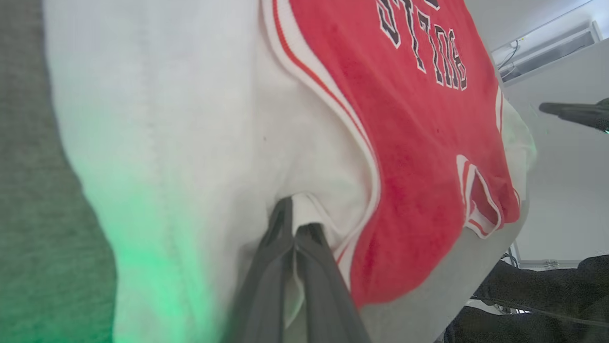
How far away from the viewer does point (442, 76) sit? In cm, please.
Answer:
approximately 20.8 cm
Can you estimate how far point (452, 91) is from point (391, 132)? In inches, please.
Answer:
approximately 5.1 in
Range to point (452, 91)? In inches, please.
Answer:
approximately 8.5 in
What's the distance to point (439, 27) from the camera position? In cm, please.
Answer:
approximately 22.1 cm
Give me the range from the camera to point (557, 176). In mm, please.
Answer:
approximately 1186 mm
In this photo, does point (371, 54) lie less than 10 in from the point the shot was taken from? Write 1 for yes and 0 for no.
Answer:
1
